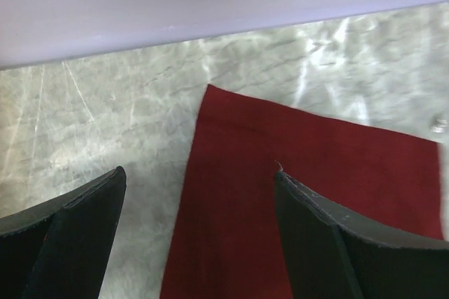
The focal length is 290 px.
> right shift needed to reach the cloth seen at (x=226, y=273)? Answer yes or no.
Yes
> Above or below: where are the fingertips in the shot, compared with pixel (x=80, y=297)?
Above
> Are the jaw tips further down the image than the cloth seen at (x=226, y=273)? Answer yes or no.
No
